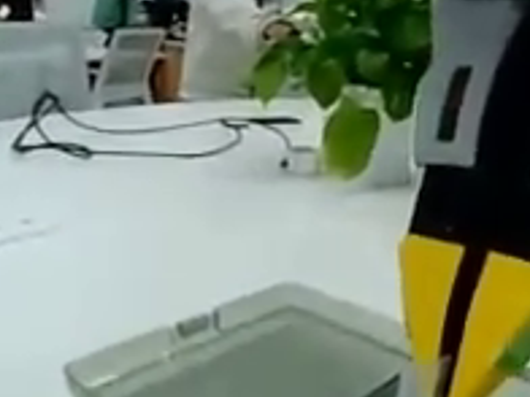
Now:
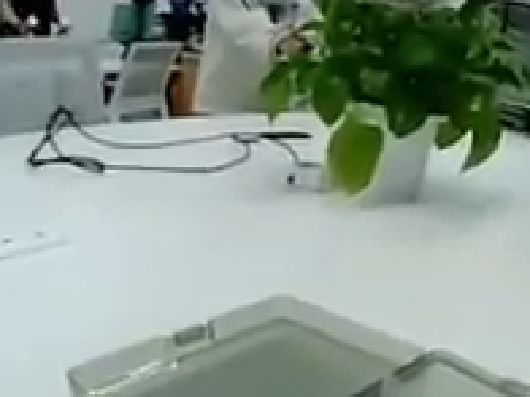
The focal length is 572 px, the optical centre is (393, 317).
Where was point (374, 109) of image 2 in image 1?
[370, 92]
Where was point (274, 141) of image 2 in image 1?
[264, 126]
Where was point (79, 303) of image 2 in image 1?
[71, 293]
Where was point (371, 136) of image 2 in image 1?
[368, 119]
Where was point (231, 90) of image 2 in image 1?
[218, 75]
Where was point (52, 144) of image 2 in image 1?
[38, 130]
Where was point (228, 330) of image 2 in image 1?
[234, 320]
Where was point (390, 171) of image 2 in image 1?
[387, 154]
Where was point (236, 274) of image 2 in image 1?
[235, 260]
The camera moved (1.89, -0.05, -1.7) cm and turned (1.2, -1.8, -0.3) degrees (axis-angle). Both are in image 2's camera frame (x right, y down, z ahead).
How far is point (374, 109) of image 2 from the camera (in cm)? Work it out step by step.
In image 1: (370, 92)
Lens distortion: too large to triangulate
Estimated depth ≈ 66.9 cm
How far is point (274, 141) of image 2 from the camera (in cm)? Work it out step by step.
In image 1: (264, 126)
Lens distortion: too large to triangulate
Estimated depth ≈ 102.9 cm
